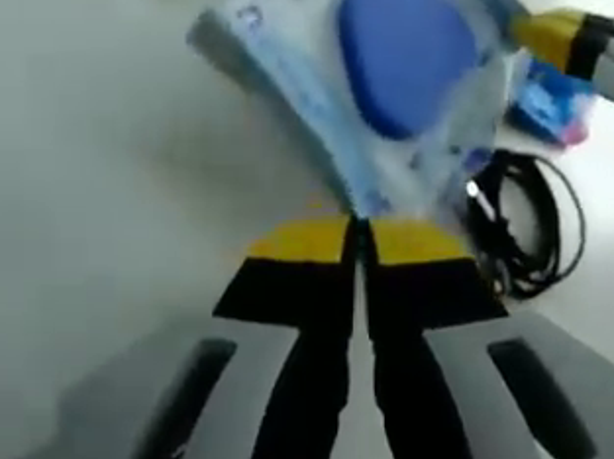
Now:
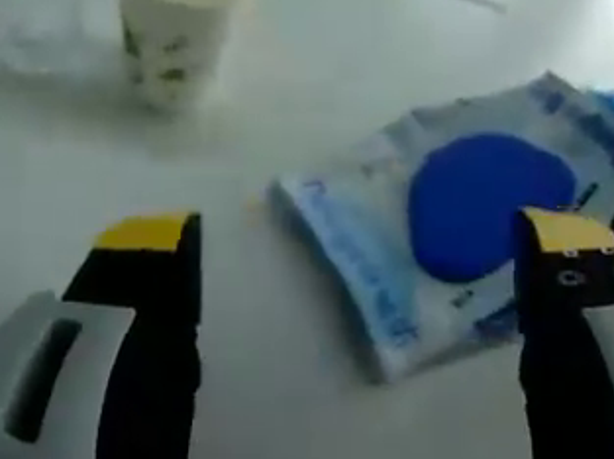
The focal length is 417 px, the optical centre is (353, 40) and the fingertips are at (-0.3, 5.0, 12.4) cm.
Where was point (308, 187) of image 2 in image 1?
[246, 15]
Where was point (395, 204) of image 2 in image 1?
[328, 37]
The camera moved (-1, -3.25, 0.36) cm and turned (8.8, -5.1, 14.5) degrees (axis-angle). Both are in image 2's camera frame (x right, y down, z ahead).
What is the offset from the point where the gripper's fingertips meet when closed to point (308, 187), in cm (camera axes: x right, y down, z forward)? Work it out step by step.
Match in image 1: (246, 15)
Lens distortion: too large to triangulate
Depth by eye ≈ 18.6 cm
Right of the camera ≈ -2.1 cm
Down from the camera ≈ 6.9 cm
From the fingertips = (right, down, depth) - fingertips = (-2.1, 6.9, 18.6) - (-0.3, 5.0, 12.4) = (-1.8, 1.9, 6.2) cm
Between the fingers? no
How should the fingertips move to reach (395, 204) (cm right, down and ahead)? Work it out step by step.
Match in image 1: (328, 37)
Lens distortion: too large to triangulate
Depth by eye ≈ 19.1 cm
Right of the camera ≈ 2.0 cm
Down from the camera ≈ 8.0 cm
From the fingertips = (right, down, depth) - fingertips = (2.0, 8.0, 19.1) - (-0.3, 5.0, 12.4) = (2.3, 3.0, 6.7) cm
Between the fingers? no
